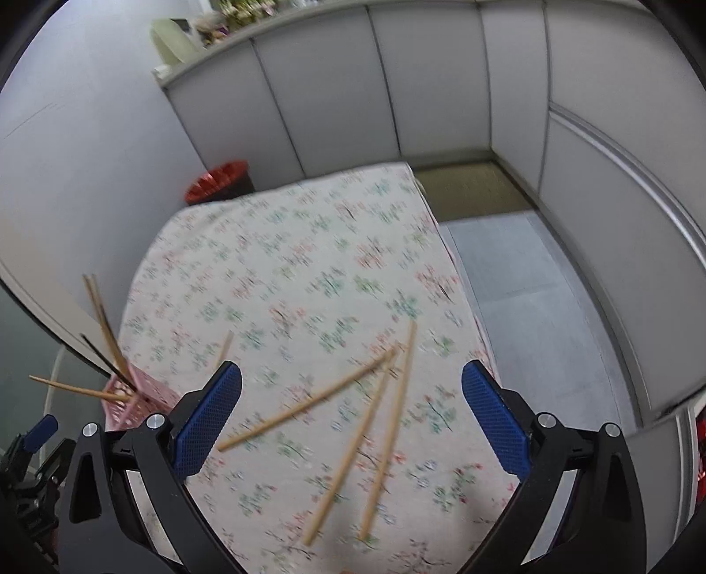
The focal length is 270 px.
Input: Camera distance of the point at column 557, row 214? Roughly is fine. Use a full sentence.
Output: The distance from the camera to the point at column 557, row 214 is 62 centimetres.
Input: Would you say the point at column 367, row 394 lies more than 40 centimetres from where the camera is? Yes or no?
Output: No
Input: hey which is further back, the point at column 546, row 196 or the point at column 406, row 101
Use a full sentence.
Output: Of the two, the point at column 546, row 196 and the point at column 406, row 101, the farther is the point at column 406, row 101.
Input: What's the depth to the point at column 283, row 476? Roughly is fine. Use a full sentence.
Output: From where the picture was taken, the point at column 283, row 476 is about 22 centimetres away.
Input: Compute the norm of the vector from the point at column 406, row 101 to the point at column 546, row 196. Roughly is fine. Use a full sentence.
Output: The real-world distance between the point at column 406, row 101 and the point at column 546, row 196 is approximately 58 centimetres.
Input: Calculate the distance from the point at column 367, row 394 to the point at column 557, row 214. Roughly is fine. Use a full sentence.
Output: Between the point at column 367, row 394 and the point at column 557, row 214, the distance is 77 centimetres.
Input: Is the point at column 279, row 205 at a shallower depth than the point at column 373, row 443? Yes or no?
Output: No
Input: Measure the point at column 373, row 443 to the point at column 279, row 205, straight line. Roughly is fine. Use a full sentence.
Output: The estimated distance from the point at column 279, row 205 to the point at column 373, row 443 is 45 centimetres.
